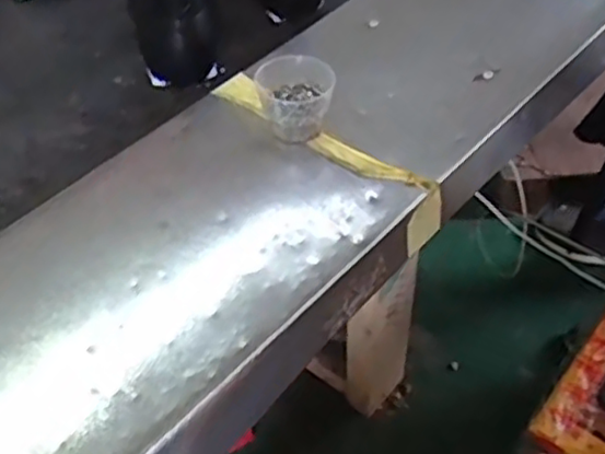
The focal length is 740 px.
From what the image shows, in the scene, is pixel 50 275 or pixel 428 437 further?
pixel 428 437

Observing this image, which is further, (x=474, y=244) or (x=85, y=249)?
(x=474, y=244)

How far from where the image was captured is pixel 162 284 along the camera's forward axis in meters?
0.52

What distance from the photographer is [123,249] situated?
0.54 meters

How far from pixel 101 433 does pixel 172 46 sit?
0.40 metres

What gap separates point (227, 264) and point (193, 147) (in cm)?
12.9

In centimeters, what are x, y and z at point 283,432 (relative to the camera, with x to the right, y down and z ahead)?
(-2.9, 32.5, 117.2)

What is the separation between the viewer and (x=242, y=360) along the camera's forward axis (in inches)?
18.70

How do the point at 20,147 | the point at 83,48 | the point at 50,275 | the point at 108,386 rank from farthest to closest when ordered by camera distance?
the point at 83,48 > the point at 20,147 > the point at 50,275 > the point at 108,386

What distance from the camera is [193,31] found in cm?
70.4

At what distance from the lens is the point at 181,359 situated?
480 millimetres

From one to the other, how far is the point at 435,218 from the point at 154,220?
0.717ft

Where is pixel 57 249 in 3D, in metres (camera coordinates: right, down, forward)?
(-0.179, 0.017, 0.538)

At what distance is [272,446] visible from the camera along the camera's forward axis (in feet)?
3.81

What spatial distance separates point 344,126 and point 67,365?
1.032ft

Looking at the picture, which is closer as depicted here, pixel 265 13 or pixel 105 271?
pixel 105 271

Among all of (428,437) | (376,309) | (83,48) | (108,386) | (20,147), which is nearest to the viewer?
(108,386)

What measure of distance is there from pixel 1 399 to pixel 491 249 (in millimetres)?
987

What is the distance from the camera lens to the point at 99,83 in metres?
0.74

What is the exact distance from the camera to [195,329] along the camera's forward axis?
0.50 meters

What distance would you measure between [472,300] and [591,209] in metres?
0.34

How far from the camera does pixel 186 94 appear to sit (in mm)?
737

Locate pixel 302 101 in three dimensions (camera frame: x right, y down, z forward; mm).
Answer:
(0, -101, 593)
